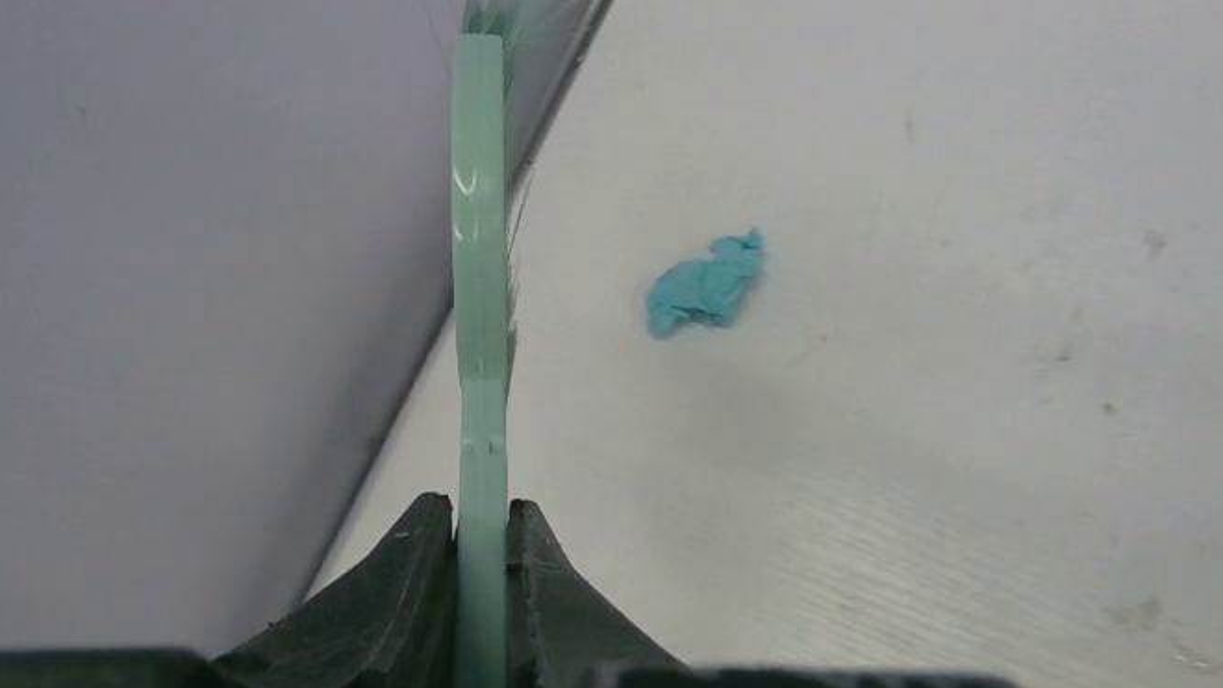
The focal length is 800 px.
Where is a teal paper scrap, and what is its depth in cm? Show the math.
Location: (705, 284)
Endpoints: (647, 329), (762, 257)
Apparent span = √((762 - 647)² + (329 - 257)²) = 136 px
Real span ≈ 6.5 cm
Depth = focal length × real span / apparent span = 800 × 6.5 / 136 = 38.2 cm
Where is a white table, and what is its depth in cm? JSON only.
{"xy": [934, 431], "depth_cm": 34.6}
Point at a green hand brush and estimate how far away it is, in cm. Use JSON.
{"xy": [479, 282], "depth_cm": 13.2}
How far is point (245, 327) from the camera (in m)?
0.40
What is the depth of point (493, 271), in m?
0.13
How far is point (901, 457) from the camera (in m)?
0.35
